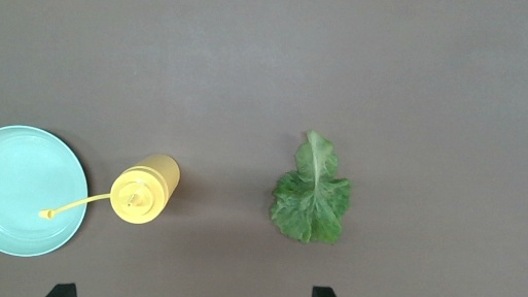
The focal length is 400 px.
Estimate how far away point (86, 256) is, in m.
0.63
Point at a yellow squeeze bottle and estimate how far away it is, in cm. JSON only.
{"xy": [145, 192], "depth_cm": 43.8}
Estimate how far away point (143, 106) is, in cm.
59.9
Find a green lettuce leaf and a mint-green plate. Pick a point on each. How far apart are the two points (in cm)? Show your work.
Green lettuce leaf: at (309, 196), depth ≈ 59.1 cm
Mint-green plate: at (23, 192), depth ≈ 61.1 cm
Offset across the image ≈ 43.6 cm
Depth offset = 61.1 - 59.1 = 2.0 cm
Total distance = √(offset across the image² + depth offset²) = √(43.6² + 2.0²) = 43.6 cm
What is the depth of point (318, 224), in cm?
60.3
